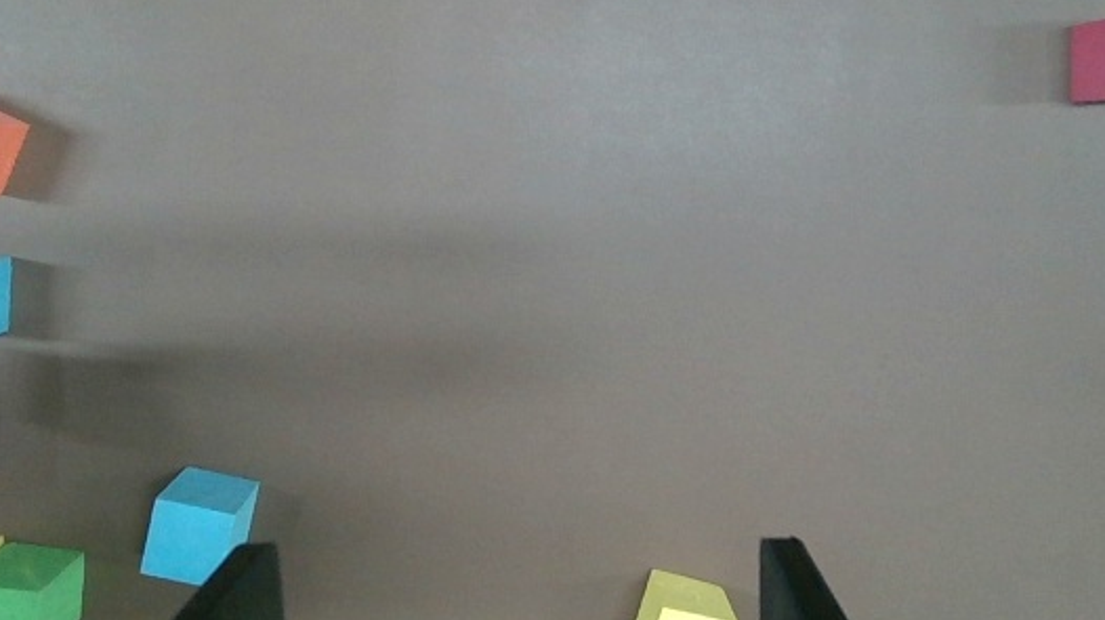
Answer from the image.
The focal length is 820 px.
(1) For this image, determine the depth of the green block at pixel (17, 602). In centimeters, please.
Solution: 59.3 centimeters
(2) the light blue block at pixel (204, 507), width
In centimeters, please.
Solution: 6.9 centimeters
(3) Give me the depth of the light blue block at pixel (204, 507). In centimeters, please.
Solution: 59.5 centimeters
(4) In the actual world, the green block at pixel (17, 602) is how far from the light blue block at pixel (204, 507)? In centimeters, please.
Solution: 15.4 centimeters
